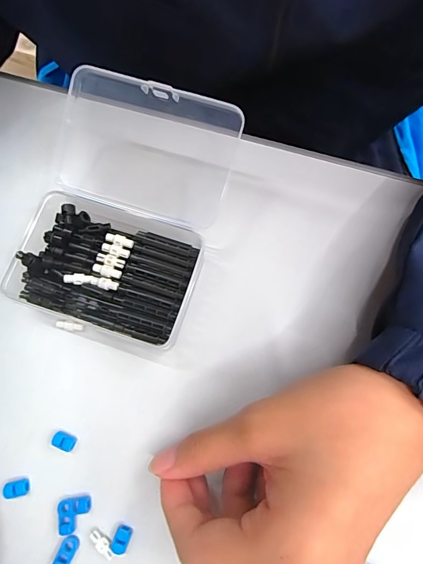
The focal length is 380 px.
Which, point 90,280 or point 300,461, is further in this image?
point 90,280

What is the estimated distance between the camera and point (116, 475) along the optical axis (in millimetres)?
197

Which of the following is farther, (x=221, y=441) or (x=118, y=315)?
(x=118, y=315)

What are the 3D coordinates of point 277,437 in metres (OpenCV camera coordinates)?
(0.026, 0.062, 0.148)

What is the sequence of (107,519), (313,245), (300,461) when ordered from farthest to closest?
(313,245) → (107,519) → (300,461)

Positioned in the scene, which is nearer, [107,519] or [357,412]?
[357,412]

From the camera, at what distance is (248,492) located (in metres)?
0.179

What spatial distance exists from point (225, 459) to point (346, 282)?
0.395 feet

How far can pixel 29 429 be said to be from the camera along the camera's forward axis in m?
0.205

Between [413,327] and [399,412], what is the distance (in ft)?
0.119

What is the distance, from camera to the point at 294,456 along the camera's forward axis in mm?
142

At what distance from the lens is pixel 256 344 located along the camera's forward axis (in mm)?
213

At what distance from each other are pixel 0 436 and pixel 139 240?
0.430ft

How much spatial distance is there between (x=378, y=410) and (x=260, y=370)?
7.5 centimetres

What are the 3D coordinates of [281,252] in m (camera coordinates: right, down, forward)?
(0.042, -0.018, 0.225)

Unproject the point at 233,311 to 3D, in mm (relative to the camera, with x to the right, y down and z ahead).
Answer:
(13, 17, 219)

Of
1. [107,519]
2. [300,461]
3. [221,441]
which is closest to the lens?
[300,461]

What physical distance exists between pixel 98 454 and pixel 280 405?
4.22 inches

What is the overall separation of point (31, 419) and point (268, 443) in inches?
5.29

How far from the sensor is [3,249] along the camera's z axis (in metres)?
0.233

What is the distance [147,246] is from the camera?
0.208m

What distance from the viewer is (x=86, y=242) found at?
0.217 meters

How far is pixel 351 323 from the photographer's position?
21.3cm
